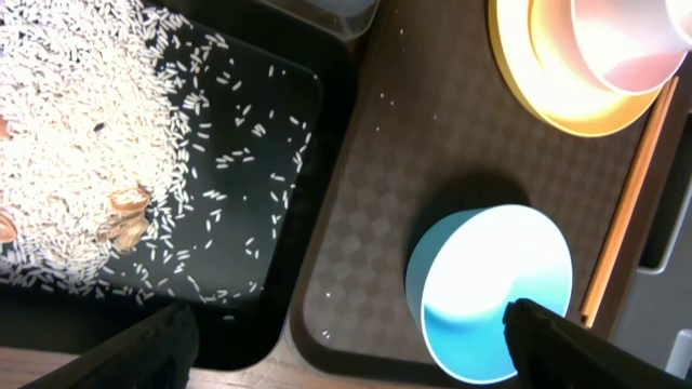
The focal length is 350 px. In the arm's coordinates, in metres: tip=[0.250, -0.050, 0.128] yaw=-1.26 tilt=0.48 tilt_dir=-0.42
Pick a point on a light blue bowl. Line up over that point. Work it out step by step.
Light blue bowl: at (491, 259)
Where the gripper would land: (276, 226)
Offset right in the picture: about 0.163 m
Offset up in the picture: about -0.033 m
Picture right, in the arm's axes = (cos(yaw), sin(yaw)) = (cos(-1.26), sin(-1.26)) = (0.306, -0.952)
Picture up, in the arm's axes = (-sin(yaw), cos(yaw)) = (0.952, 0.306)
Move = offset right * picture right + offset up * picture up = 0.163 * (0.306, -0.952) + (-0.033) * (0.952, 0.306) = (0.018, -0.165) m
Goal = tip + move = (0.250, -0.050) + (0.018, -0.165) = (0.268, -0.215) m
Length of the move = sqrt(0.018^2 + (-0.165)^2) = 0.166 m
Lined up before the move (within 0.02 m)? 0.166 >= 0.02, so no
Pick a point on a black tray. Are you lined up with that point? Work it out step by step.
Black tray: at (61, 323)
Where the gripper would land: (276, 226)
Offset right in the picture: about -0.115 m
Offset up in the picture: about -0.044 m
Picture right, in the arm's axes = (cos(yaw), sin(yaw)) = (cos(-1.26), sin(-1.26)) = (0.306, -0.952)
Picture up, in the arm's axes = (-sin(yaw), cos(yaw)) = (0.952, 0.306)
Move = offset right * picture right + offset up * picture up = -0.115 * (0.306, -0.952) + (-0.044) * (0.952, 0.306) = (-0.077, 0.096) m
Goal = tip + move = (0.250, -0.050) + (-0.077, 0.096) = (0.173, 0.046) m
Length of the move = sqrt((-0.077)^2 + 0.096^2) = 0.123 m
Lined up (within 0.02 m)? 0.123 >= 0.02, so no
